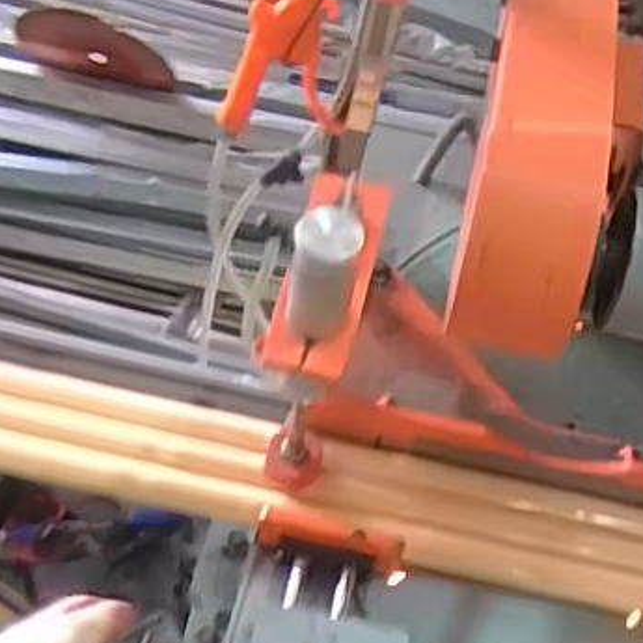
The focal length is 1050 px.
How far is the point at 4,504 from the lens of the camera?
2.933ft

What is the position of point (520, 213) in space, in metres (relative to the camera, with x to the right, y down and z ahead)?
(0.101, -0.055, 0.527)

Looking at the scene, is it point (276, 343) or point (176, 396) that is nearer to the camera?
point (276, 343)

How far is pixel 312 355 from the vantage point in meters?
0.614

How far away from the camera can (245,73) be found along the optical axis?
0.746 metres

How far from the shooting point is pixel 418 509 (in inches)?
31.44

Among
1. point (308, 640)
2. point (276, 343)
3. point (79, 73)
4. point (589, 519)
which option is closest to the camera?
point (276, 343)

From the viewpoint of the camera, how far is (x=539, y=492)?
0.805m

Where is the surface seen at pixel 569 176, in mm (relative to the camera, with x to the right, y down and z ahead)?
(126, -74, 529)

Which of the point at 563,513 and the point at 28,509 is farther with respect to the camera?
the point at 28,509

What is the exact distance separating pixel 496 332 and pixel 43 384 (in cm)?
45.6

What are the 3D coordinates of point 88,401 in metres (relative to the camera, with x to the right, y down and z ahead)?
(-0.186, 0.064, 0.854)

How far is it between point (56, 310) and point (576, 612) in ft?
3.872

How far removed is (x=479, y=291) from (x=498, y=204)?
1.79 inches

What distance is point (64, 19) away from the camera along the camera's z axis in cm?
184.7

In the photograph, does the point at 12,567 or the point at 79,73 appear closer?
the point at 12,567

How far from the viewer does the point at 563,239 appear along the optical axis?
0.527m

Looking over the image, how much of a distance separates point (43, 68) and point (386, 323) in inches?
48.02

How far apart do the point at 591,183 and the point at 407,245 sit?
1.534ft

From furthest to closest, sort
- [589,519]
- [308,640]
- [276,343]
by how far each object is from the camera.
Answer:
[589,519]
[308,640]
[276,343]

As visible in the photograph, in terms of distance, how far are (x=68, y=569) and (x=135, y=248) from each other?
0.933m

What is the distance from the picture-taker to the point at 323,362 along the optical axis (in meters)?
0.616

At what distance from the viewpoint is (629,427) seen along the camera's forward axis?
88.5 cm
